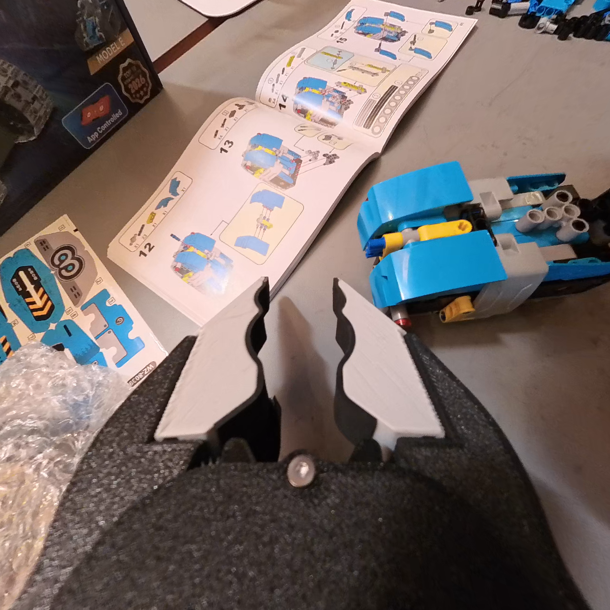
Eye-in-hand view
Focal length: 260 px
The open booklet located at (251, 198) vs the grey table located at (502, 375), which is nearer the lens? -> the grey table
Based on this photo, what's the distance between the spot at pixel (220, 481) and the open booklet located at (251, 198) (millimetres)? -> 175 millimetres
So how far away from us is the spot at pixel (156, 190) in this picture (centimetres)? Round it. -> 20 centimetres
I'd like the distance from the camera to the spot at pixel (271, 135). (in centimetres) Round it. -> 19 centimetres
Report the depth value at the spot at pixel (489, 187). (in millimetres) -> 126 millimetres
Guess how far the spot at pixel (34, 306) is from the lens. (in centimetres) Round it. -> 18 centimetres
